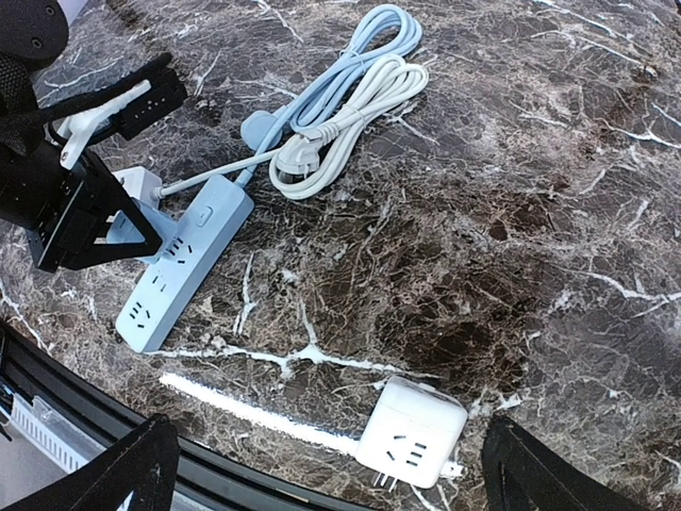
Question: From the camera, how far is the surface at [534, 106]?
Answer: 29.0 centimeters.

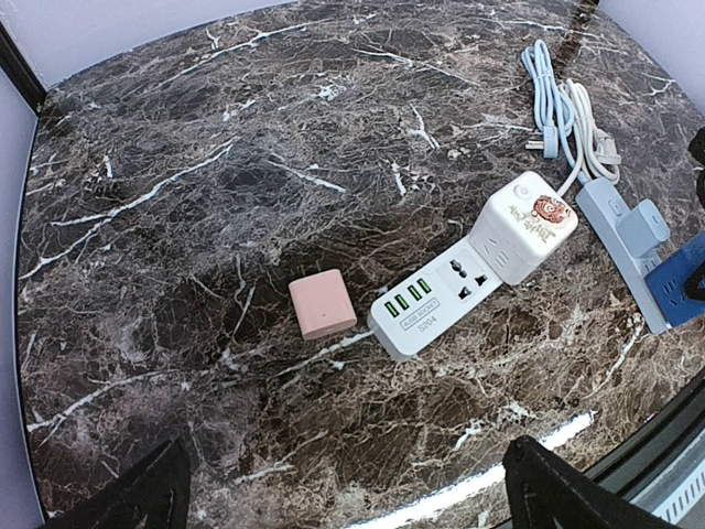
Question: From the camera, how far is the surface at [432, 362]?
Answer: 28.8 centimeters.

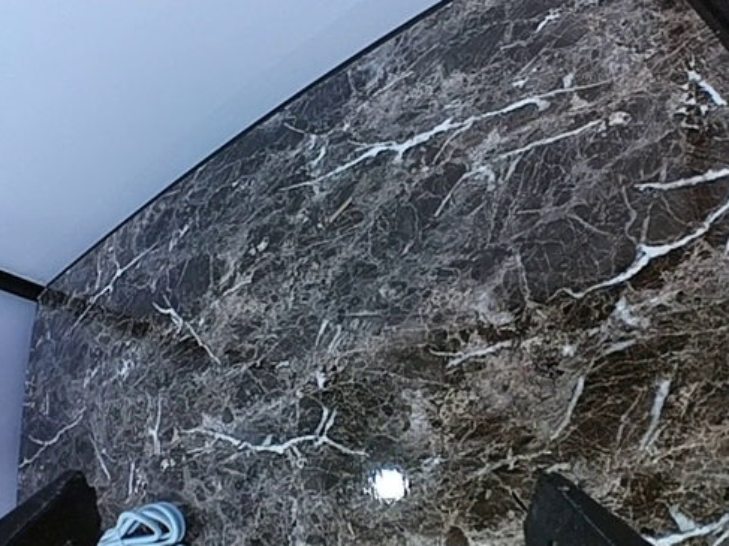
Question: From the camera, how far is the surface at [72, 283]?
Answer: 78.5 centimeters.

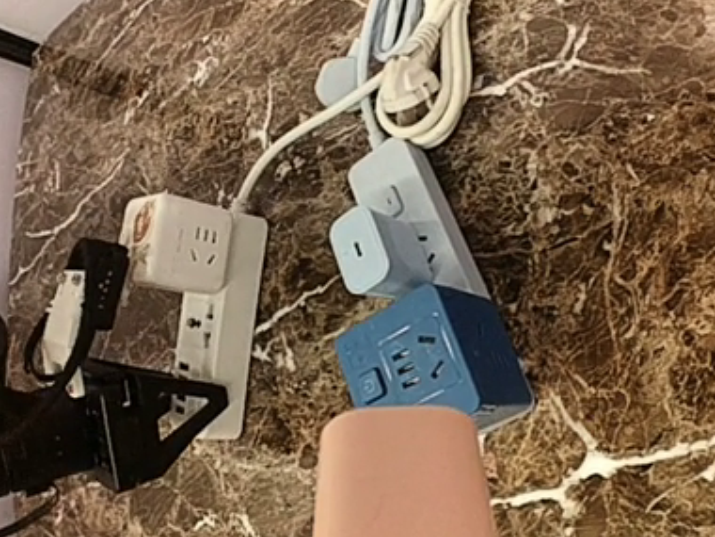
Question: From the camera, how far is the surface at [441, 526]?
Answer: 8.2 centimeters.

